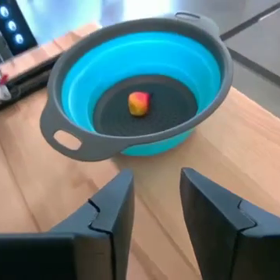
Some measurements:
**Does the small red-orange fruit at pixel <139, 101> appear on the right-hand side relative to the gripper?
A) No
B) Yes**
A

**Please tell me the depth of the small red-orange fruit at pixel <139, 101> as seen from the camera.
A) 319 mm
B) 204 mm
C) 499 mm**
A

